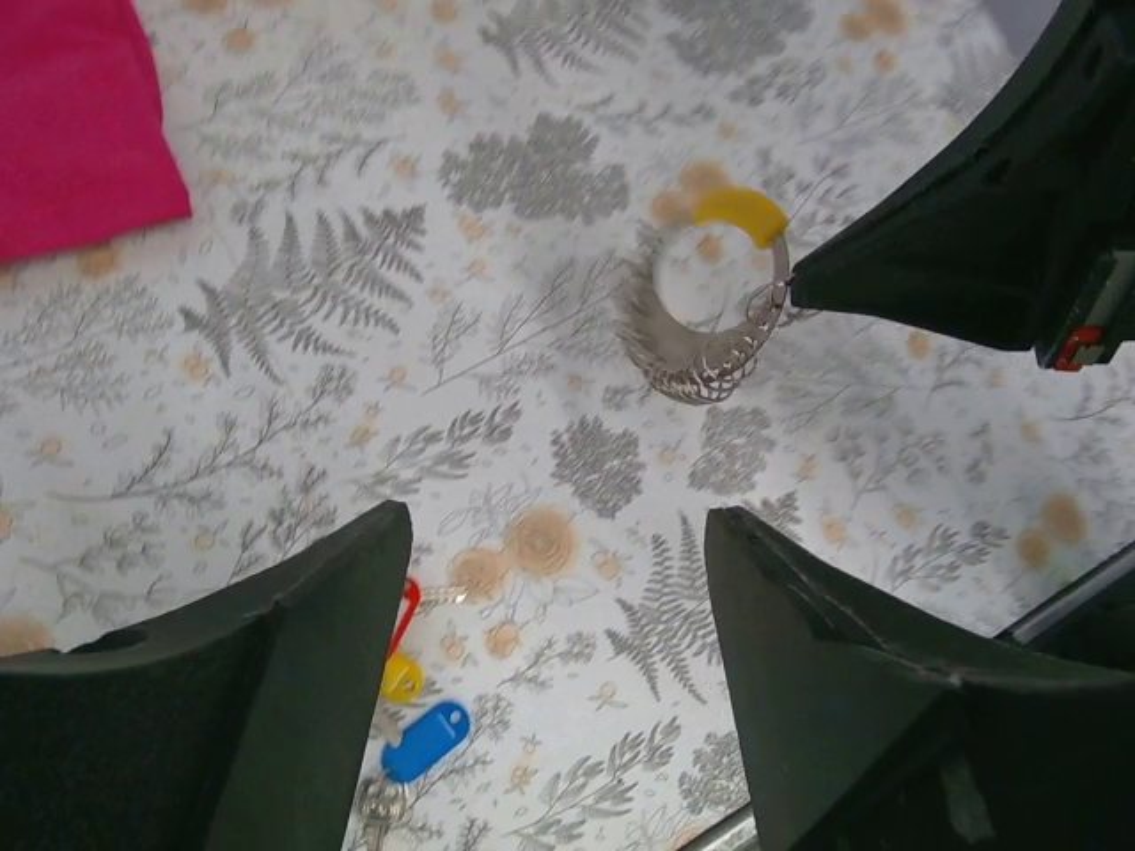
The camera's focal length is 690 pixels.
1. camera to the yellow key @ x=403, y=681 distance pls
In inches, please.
14.0 in
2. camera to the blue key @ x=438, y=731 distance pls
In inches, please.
13.8 in
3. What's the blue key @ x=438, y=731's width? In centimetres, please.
2.2 cm
